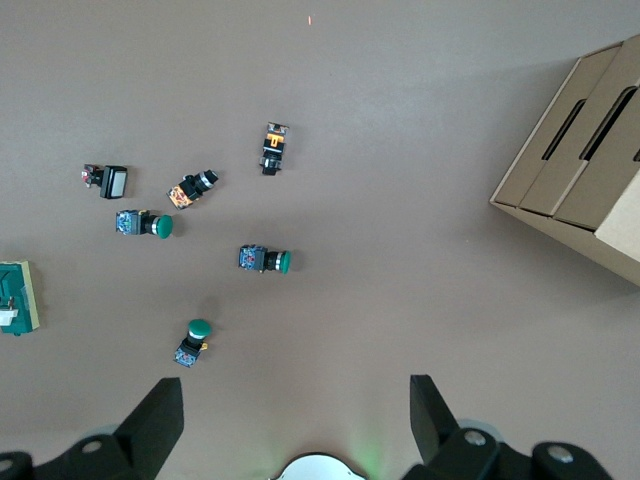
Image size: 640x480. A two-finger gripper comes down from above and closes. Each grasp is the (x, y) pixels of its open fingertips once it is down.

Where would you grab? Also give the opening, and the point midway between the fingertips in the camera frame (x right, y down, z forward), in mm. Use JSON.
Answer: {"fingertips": [[259, 147], [290, 153]], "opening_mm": 49, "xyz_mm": [-72, -140, 593]}

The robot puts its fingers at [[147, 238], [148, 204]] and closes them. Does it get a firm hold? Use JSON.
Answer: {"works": true}

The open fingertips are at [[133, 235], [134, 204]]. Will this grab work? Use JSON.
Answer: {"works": true}

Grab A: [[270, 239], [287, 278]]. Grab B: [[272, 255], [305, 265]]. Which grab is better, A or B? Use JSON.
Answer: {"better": "A", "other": "finger_hits_object"}

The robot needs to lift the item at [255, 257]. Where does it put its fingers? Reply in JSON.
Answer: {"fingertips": [[263, 273], [269, 239]]}

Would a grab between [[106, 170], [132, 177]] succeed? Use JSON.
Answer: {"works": true}

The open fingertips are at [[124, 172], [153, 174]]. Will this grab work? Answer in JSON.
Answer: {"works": false, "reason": "finger_hits_object"}

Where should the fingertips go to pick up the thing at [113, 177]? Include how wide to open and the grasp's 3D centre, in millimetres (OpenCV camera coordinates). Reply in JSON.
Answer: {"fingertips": [[107, 202], [128, 161]], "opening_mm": 76, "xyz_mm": [-323, -94, 608]}

